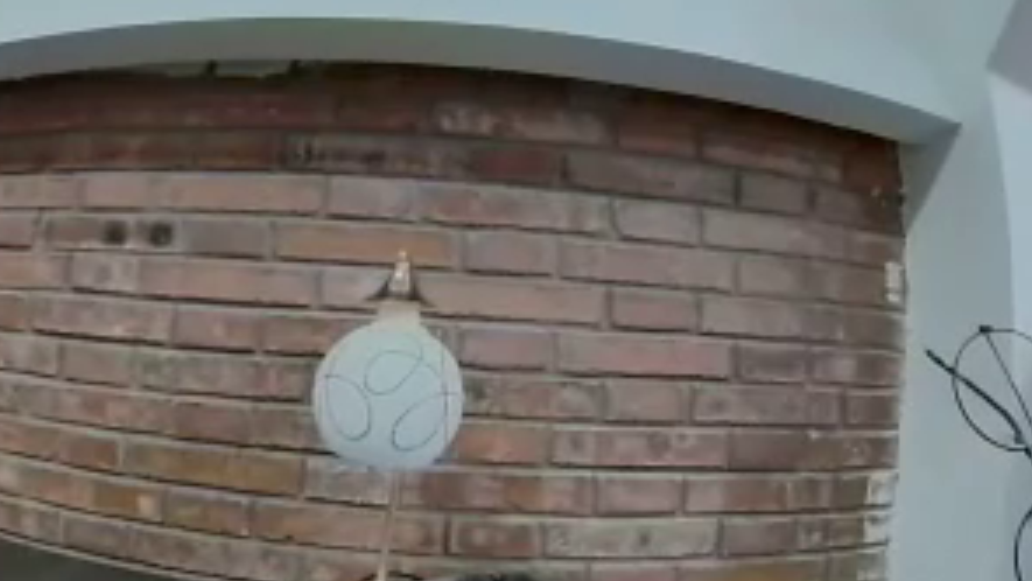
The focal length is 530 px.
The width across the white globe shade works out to 4.9 inches.
